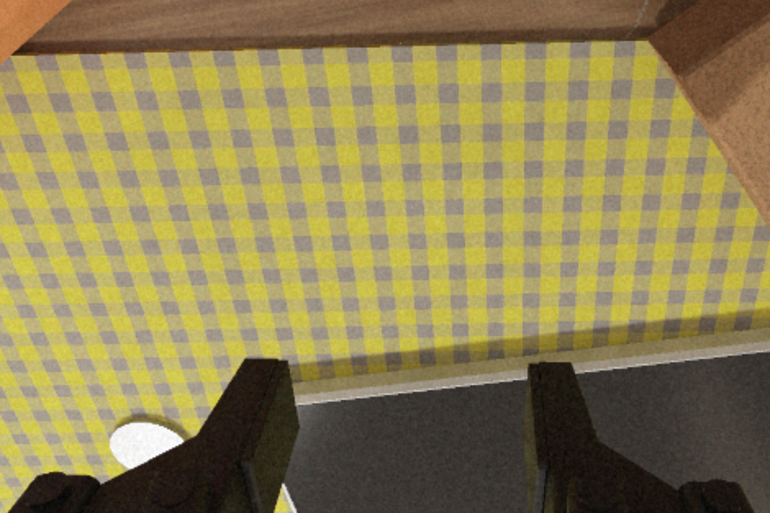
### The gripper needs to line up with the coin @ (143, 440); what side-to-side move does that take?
3.4 inches to the left

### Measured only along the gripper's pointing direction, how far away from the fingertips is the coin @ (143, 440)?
about 2.1 inches

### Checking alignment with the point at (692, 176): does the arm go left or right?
right

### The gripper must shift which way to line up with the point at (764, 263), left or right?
right

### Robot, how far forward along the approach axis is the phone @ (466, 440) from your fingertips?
about 1.9 inches

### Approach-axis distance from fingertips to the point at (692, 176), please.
about 2.3 inches

